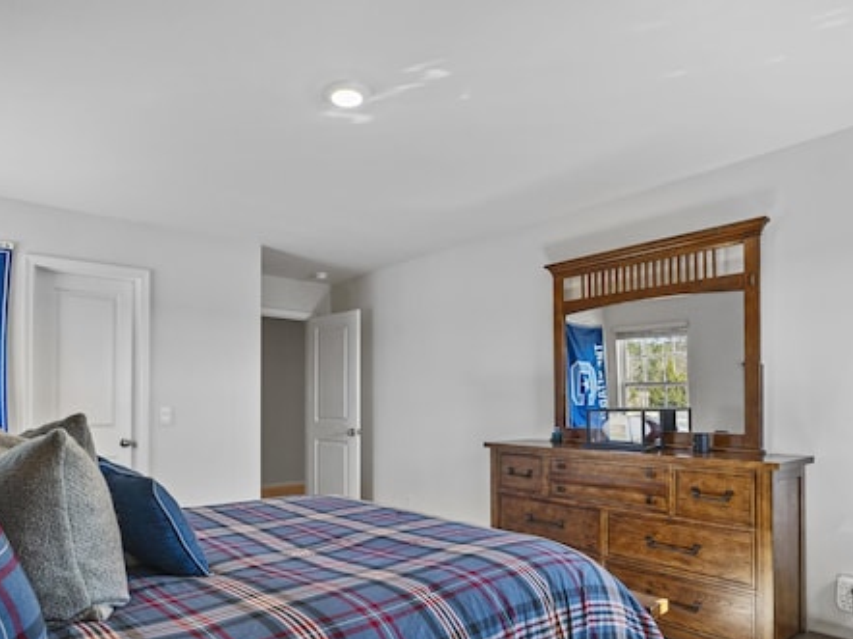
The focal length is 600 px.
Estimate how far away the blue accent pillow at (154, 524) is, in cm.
134.8
